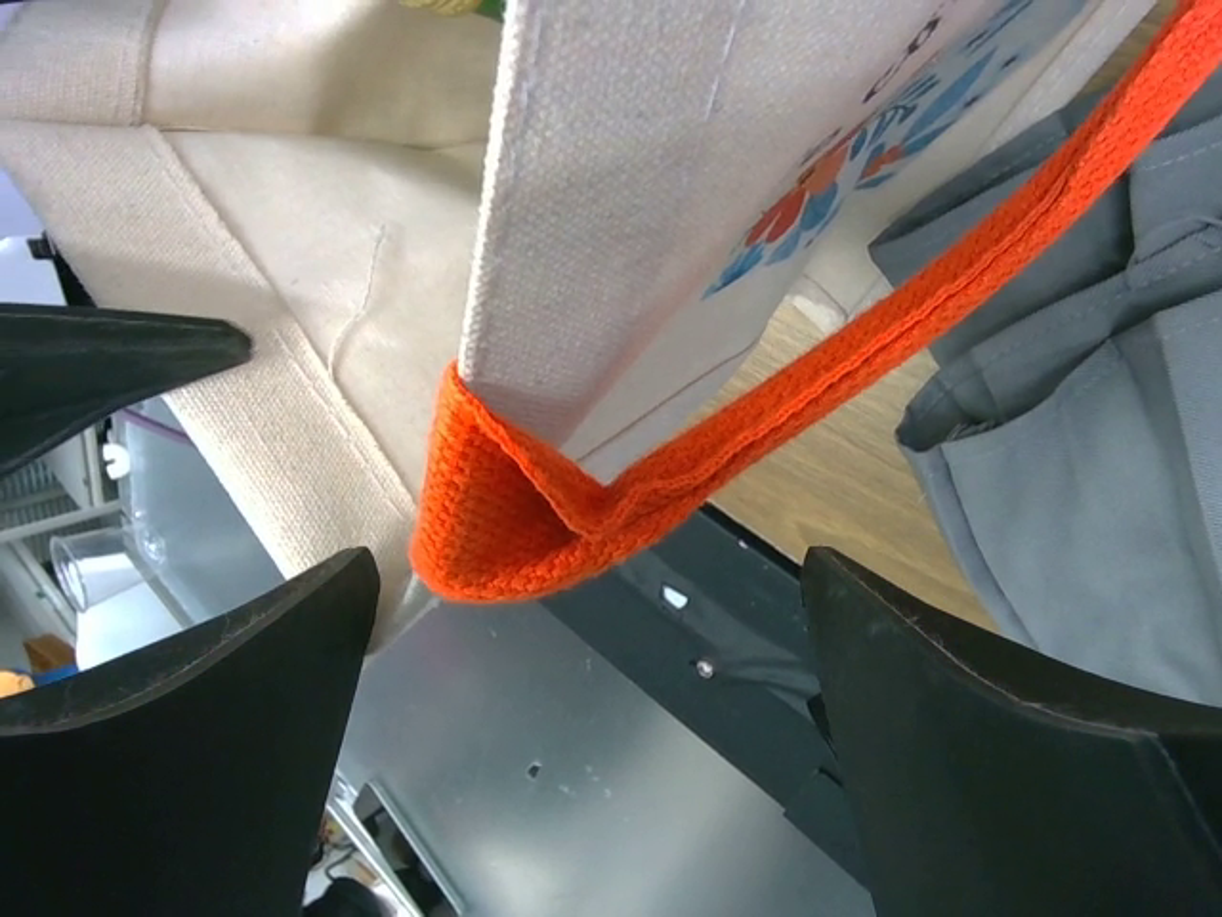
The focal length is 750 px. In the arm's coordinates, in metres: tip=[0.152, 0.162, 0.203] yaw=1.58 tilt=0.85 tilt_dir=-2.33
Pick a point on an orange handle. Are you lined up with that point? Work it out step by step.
Orange handle: at (516, 516)
Going straight down, the gripper lands at: (912, 387)
Error right in the image ≈ 0.020 m, after correcting for the viewing angle (in raw pixels, the point is left of the landing spot)
Error up in the image ≈ 0.027 m, after correcting for the viewing angle (in raw pixels, the point is below the landing spot)
Image right, in the arm's axes = (cos(yaw), sin(yaw)) = (cos(1.58), sin(1.58)) = (-0.009, 1.000)
Image up, in the arm's axes = (-sin(yaw), cos(yaw)) = (-1.000, -0.009)
Move = error right × image right + error up × image up = 0.020 × (-0.009, 1.000) + 0.027 × (-1.000, -0.009) = (-0.027, 0.020) m
Goal = tip + move = (0.152, 0.162) + (-0.027, 0.020) = (0.125, 0.182) m
Distance to move = √((-0.027)² + 0.020²) = 0.034 m
Lined up (within 0.02 m)? 0.034 ≥ 0.02, so no
